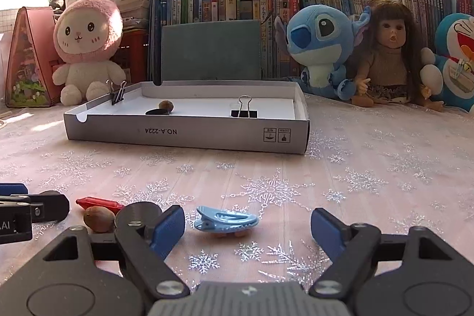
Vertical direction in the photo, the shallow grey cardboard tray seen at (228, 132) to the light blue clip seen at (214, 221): down.
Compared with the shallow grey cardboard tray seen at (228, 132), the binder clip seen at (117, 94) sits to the left in the photo.
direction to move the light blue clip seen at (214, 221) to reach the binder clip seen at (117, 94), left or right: left
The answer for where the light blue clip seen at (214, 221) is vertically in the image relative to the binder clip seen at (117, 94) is down.
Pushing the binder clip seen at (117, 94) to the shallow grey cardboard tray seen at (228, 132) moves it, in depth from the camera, closer
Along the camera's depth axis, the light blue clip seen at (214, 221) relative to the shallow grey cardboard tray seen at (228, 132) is closer.
